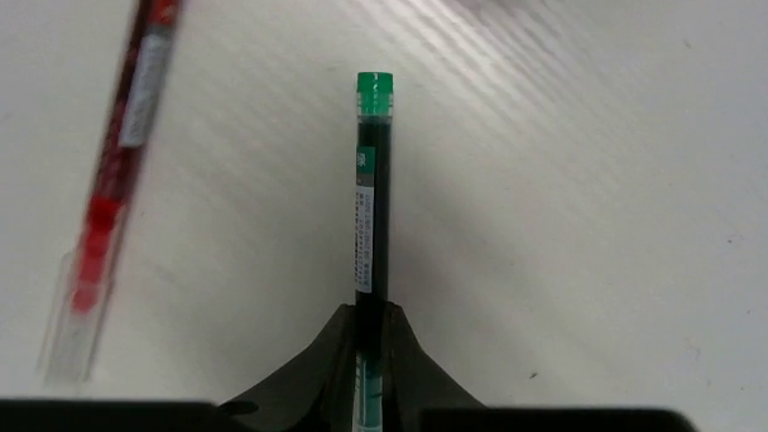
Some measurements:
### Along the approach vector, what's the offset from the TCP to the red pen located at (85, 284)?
about 0.7 cm

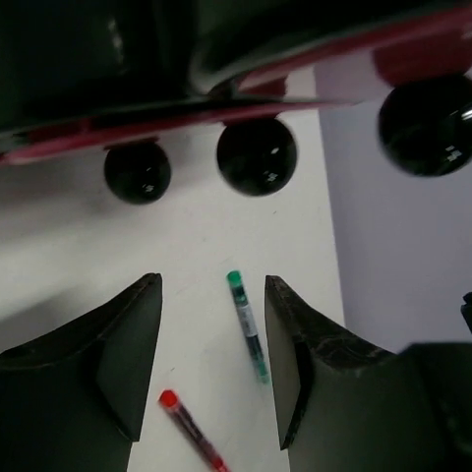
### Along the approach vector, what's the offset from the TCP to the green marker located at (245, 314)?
about 7.1 cm

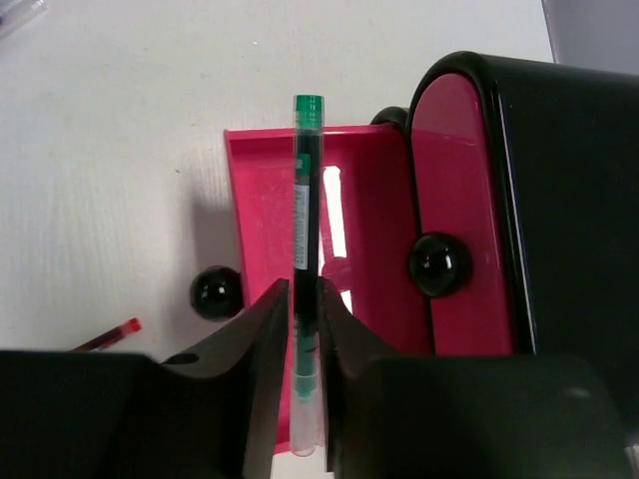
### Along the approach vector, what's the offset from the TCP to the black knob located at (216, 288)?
about 2.9 cm

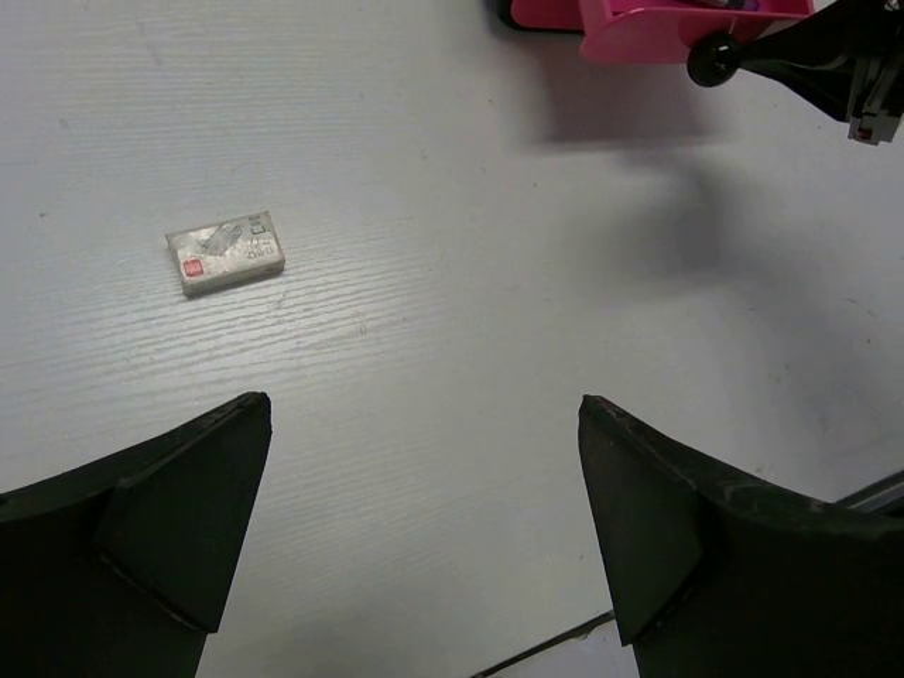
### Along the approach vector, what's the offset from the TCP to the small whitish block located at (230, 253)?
about 13.8 cm

